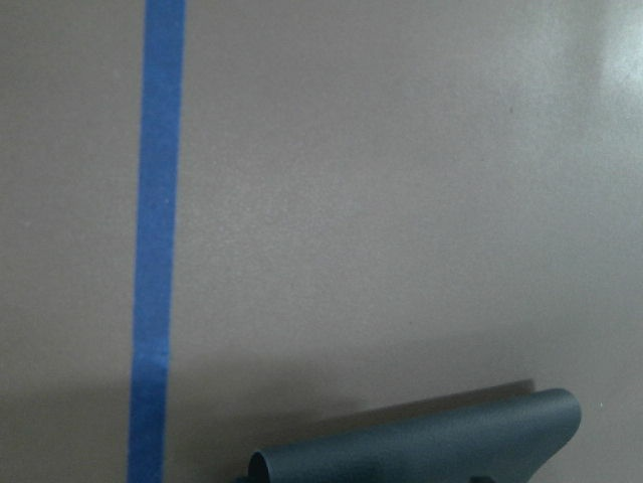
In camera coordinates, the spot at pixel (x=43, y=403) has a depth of 12.5cm.
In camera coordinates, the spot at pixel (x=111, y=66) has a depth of 12.2cm.
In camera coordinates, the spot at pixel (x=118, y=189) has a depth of 12.7cm.
